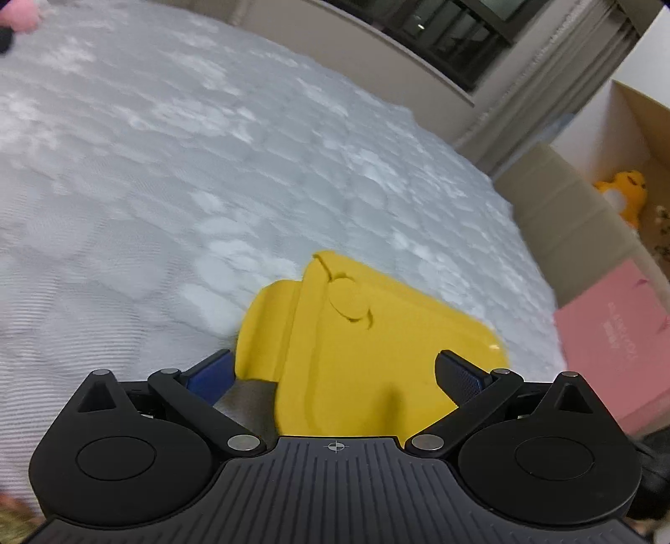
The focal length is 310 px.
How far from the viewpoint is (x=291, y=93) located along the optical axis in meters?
0.59

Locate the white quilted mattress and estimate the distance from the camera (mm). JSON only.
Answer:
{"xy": [209, 167], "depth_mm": 309}

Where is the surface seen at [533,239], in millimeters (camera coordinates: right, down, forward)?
(689, -127, 930)

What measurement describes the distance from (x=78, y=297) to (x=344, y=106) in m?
0.74

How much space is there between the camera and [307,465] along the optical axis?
0.05 metres

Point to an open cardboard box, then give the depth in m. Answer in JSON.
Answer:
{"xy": [565, 201], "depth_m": 0.867}

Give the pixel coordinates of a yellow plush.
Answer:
(624, 188)

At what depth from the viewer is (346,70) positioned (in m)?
1.65

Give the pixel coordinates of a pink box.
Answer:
(619, 334)

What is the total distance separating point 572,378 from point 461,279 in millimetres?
401

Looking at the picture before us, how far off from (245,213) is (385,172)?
1.114 feet

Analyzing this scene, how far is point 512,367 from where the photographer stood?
39.6 centimetres

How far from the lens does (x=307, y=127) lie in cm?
50.9

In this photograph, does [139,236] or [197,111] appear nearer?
[139,236]

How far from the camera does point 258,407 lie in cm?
19.3

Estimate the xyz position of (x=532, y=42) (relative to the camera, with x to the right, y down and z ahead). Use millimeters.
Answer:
(1283, -1524, 1289)

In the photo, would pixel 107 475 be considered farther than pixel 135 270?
No

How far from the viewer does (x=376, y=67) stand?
5.335ft

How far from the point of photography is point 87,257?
0.585 ft

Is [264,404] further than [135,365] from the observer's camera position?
Yes

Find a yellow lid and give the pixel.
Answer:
[359, 351]

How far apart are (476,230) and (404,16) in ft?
5.71
